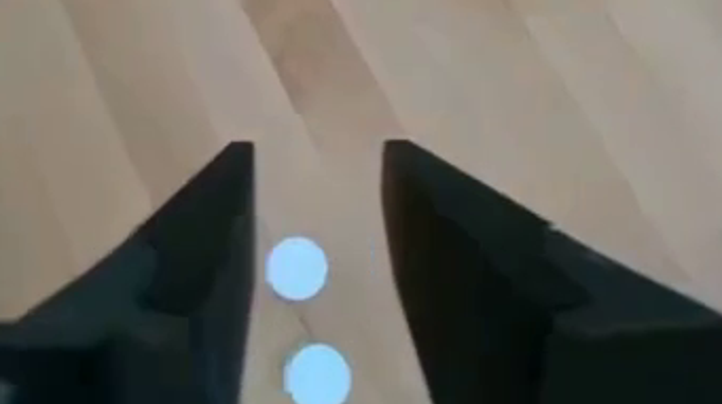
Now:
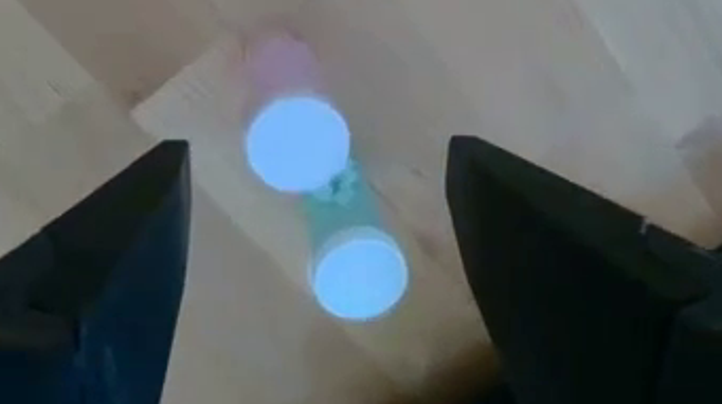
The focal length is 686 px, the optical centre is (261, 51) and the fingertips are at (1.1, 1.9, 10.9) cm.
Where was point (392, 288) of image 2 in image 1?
[341, 387]
